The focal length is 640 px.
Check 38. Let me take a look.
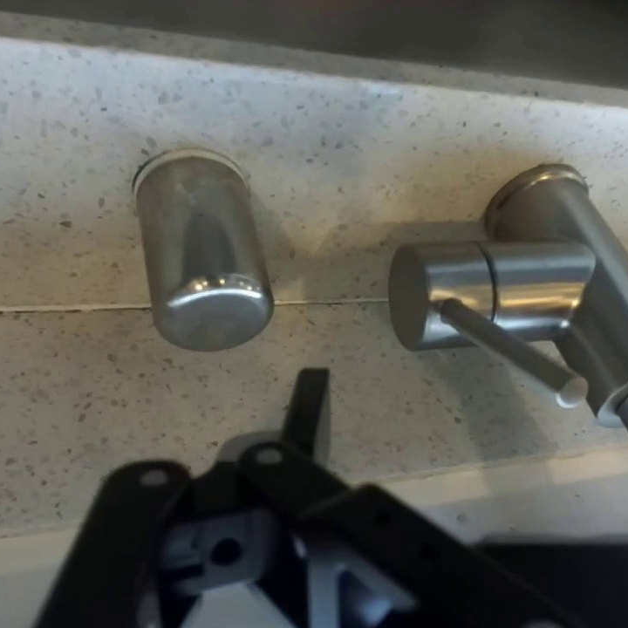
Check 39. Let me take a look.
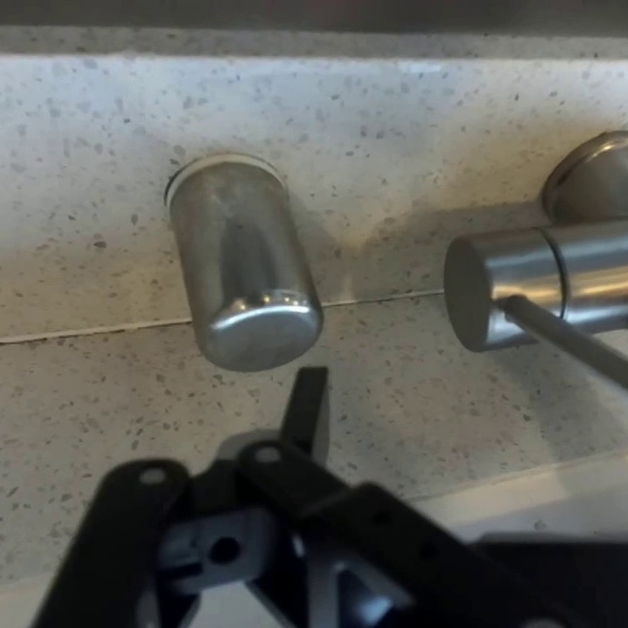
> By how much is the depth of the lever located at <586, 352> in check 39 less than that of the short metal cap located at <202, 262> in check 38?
35 mm.
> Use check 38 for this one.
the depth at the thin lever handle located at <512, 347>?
207 mm.
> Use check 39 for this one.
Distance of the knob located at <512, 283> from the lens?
226 mm.
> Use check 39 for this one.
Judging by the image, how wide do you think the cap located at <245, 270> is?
41 mm.
